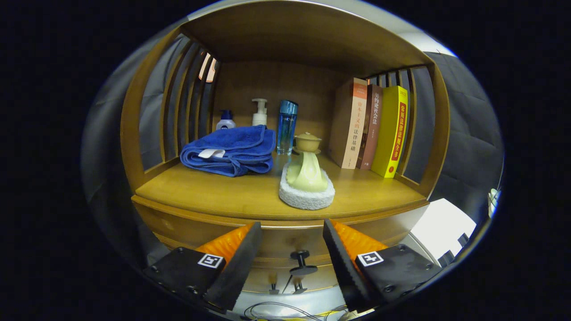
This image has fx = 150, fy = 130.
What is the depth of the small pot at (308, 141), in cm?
44.4
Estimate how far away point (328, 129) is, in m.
0.49
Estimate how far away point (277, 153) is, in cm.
44.6
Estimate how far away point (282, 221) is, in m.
0.15
